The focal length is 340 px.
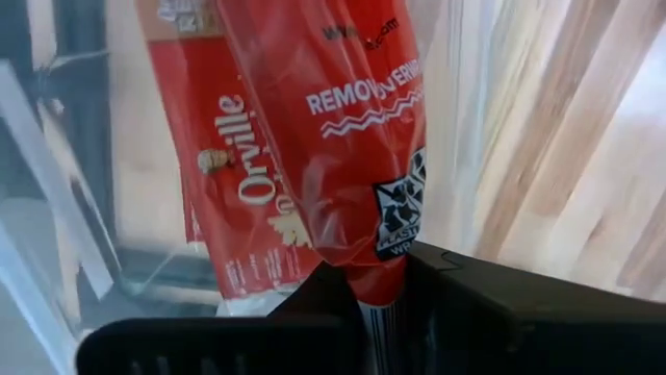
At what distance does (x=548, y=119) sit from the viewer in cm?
26.0

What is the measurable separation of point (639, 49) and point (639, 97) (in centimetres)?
3.5

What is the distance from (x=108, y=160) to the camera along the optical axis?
0.909ft

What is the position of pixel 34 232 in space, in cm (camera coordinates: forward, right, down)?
(30.3, -27.4, 3.8)

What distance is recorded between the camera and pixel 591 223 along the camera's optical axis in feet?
0.96

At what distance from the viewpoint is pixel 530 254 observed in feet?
0.99

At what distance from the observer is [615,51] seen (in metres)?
0.24

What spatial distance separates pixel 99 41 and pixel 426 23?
237mm

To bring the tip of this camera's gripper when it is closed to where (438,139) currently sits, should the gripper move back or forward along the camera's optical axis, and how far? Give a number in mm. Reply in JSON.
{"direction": "forward", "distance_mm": 157}

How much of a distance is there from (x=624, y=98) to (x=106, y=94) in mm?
397

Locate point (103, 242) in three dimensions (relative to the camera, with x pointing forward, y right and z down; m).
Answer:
(0.305, -0.213, 0.046)

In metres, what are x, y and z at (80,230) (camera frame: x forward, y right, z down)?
(0.301, -0.231, 0.035)

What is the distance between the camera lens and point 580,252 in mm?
303

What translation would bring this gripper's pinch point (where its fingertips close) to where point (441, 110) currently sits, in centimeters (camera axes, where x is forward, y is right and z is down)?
(15.0, 7.2, -8.1)

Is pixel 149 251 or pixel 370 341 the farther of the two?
pixel 149 251

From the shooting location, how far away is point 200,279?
32.0cm

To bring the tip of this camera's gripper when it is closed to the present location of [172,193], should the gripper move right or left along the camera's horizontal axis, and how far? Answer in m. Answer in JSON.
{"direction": "left", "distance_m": 0.150}

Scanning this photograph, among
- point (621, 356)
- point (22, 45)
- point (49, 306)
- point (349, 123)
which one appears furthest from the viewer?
point (49, 306)

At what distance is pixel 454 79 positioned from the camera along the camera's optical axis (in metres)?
0.25

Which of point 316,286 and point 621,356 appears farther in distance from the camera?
point 316,286

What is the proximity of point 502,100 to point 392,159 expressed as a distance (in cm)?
22.8

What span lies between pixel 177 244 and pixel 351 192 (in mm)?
281

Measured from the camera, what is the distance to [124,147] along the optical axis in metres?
0.27

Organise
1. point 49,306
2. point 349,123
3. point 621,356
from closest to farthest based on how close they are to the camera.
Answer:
point 621,356 < point 349,123 < point 49,306

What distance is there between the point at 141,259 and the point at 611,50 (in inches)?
16.62

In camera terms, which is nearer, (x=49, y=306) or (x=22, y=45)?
(x=22, y=45)

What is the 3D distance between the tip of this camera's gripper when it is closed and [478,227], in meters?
0.22
